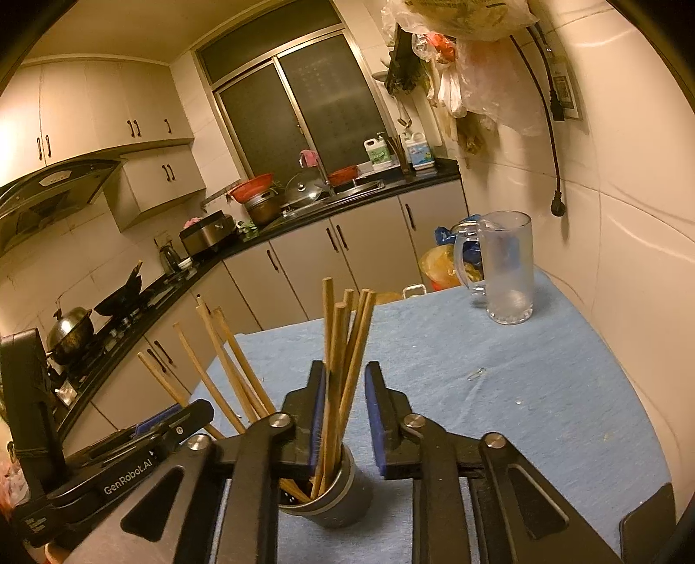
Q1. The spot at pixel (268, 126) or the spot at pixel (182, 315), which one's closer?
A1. spot at pixel (182, 315)

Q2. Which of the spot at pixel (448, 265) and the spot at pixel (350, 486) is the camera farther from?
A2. spot at pixel (448, 265)

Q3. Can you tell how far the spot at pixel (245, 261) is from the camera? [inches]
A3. 58.2

